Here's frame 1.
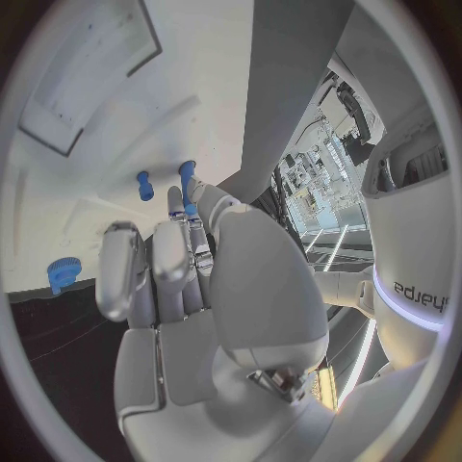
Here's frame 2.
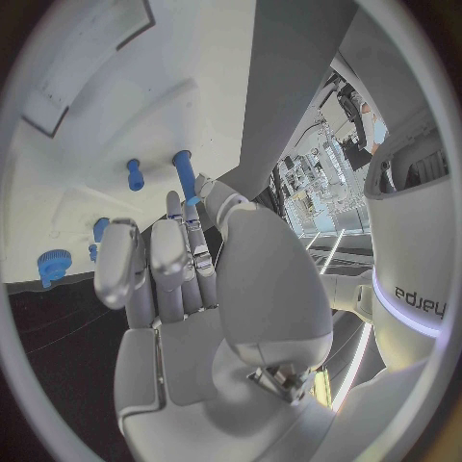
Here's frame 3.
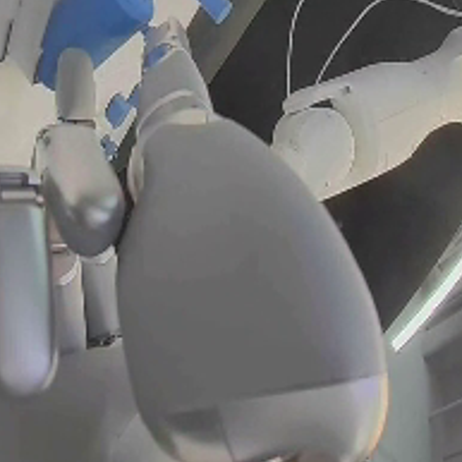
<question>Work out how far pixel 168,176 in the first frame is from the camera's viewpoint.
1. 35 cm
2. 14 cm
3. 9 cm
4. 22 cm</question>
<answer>2</answer>
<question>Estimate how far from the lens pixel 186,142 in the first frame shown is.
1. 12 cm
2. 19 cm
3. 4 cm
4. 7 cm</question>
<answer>1</answer>
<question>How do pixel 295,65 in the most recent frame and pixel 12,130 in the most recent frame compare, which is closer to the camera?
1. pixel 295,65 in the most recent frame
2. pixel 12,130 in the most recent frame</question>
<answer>2</answer>
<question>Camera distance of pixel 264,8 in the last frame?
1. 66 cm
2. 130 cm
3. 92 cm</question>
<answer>1</answer>
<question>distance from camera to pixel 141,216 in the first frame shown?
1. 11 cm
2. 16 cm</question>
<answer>2</answer>
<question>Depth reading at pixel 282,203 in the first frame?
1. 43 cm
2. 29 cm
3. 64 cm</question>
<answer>3</answer>
